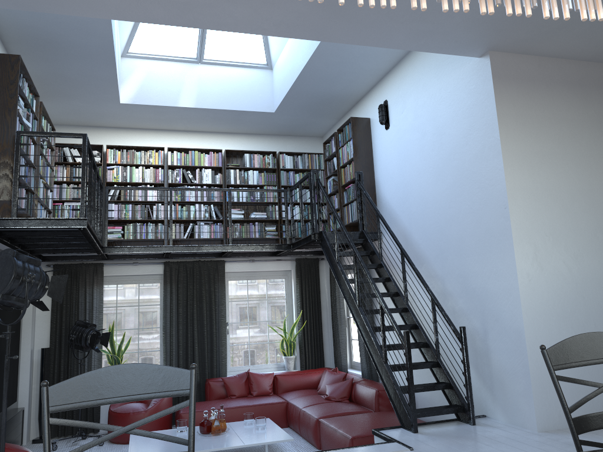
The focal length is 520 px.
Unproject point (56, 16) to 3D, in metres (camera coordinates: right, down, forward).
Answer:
(-2.42, -1.86, 5.14)

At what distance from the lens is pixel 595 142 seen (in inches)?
195

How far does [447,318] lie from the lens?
193 inches

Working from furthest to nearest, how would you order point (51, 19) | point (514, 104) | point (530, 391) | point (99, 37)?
1. point (99, 37)
2. point (51, 19)
3. point (514, 104)
4. point (530, 391)

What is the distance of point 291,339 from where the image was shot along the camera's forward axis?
8298 millimetres

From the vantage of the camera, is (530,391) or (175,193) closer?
(530,391)

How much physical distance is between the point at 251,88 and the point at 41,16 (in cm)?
333

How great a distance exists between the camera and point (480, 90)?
491 cm

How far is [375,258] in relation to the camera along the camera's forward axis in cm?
644

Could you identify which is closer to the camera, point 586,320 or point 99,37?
point 586,320

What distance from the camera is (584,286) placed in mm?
4592

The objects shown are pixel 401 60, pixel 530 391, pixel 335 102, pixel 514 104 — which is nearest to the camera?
pixel 530 391

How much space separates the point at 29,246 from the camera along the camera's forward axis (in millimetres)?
6245

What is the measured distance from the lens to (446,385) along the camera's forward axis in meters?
4.85

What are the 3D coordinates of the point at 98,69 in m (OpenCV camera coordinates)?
(-2.45, -1.64, 6.27)

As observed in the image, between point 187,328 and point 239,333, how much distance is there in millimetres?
892

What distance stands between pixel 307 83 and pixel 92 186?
9.92 feet

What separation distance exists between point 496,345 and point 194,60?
5649 millimetres

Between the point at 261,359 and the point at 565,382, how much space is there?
500 cm

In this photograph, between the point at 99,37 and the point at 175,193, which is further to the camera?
the point at 175,193

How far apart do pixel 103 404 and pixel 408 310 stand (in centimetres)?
458

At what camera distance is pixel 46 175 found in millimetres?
6612

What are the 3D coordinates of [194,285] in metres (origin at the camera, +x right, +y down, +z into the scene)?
(-1.65, 1.24, 8.01)
